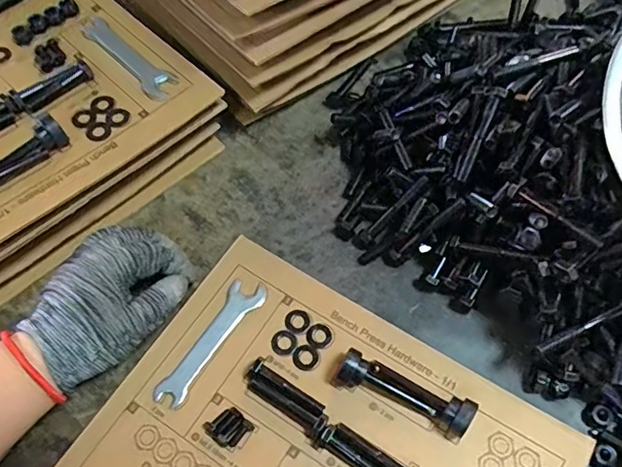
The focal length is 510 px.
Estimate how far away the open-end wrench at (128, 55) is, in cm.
44.4
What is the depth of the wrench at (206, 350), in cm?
38.9
